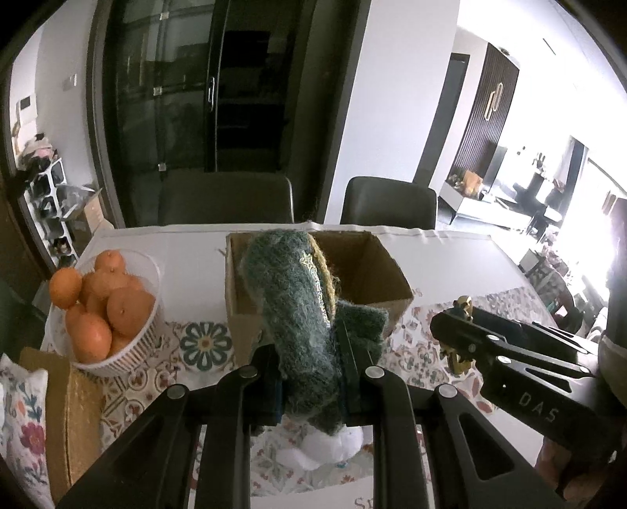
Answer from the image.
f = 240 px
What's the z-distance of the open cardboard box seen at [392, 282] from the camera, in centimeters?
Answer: Close to 34.2cm.
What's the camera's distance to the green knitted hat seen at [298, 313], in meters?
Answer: I'd estimate 0.086m.
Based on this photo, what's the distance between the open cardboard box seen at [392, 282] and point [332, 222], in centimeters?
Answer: Straight line: 139.3cm.
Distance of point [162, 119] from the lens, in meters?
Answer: Approximately 1.024m.
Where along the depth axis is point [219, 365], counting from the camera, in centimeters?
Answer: About 33.8cm.
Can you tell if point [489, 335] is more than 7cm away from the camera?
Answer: Yes.
